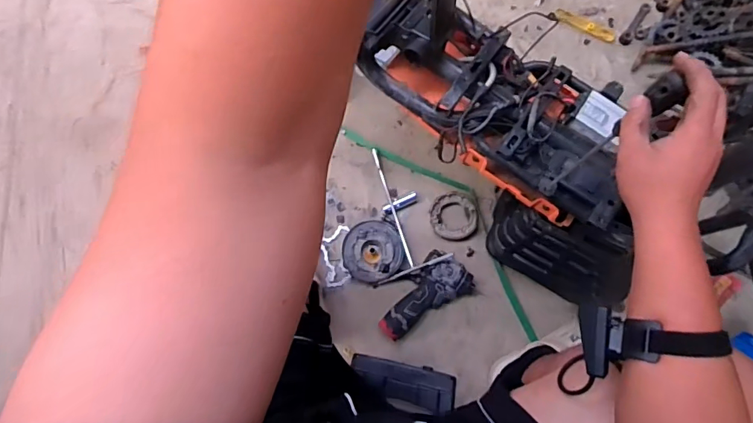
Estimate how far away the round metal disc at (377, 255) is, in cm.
100.5
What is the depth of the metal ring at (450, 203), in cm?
101.6
